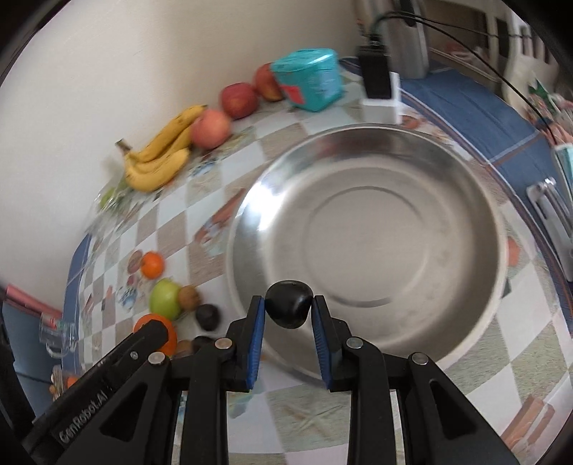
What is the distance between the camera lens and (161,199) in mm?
331

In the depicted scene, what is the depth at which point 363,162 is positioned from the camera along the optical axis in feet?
0.666

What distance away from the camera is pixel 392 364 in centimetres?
6.8

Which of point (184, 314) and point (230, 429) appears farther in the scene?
point (184, 314)

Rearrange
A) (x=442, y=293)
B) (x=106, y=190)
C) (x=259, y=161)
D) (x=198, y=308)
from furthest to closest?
(x=106, y=190) → (x=259, y=161) → (x=198, y=308) → (x=442, y=293)

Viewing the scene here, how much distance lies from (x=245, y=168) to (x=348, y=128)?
0.142m

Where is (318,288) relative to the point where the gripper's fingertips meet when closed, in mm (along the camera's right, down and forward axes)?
(25, -2, 45)

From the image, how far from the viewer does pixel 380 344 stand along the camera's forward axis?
0.136 metres

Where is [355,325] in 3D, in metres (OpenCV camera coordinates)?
(0.052, 0.059, 0.150)

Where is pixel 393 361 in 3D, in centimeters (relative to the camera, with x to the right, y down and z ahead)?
(4.2, 4.5, 6.9)

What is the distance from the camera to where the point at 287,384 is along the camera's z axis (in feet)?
0.490

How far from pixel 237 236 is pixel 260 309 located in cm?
10.1

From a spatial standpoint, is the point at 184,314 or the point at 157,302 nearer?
the point at 157,302

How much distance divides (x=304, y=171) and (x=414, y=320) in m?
0.172

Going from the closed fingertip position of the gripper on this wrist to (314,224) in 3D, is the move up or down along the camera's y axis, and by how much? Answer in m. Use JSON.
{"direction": "up", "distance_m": 0.057}

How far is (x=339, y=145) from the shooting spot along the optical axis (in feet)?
0.669

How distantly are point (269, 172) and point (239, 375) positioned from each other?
0.606 ft

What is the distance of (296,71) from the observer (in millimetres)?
215

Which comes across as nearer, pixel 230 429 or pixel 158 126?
pixel 230 429

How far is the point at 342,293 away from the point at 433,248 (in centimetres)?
8.4

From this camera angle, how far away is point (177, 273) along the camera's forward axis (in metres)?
0.245

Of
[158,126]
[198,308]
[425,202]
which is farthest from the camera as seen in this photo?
[158,126]

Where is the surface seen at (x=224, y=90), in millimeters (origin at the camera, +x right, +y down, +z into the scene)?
(-113, -285, 318)

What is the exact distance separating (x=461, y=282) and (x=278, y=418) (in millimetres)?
179

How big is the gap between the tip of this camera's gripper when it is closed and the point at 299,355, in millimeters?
40

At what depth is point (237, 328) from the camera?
0.092 metres

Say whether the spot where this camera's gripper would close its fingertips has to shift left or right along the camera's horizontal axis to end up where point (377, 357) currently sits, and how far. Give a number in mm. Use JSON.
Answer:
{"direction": "right", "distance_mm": 32}
